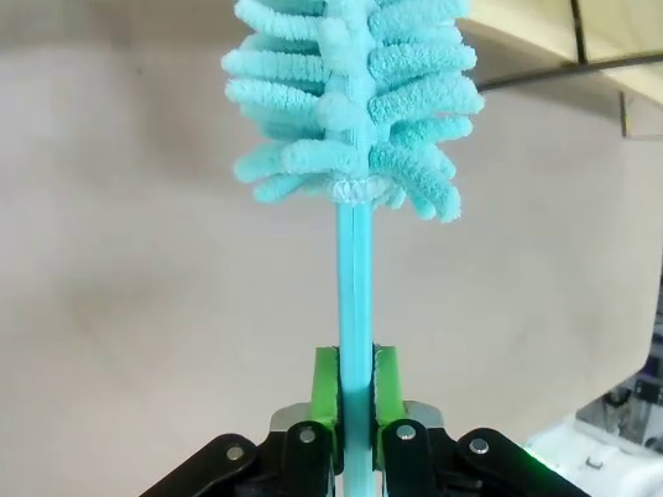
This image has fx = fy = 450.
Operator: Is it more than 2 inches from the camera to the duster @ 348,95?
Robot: yep
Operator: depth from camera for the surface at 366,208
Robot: Its depth is about 5.1 inches.
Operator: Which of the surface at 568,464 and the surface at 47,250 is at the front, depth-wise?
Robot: I'd say the surface at 47,250.
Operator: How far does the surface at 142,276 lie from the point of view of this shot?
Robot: It's roughly 12.0 inches from the lens.
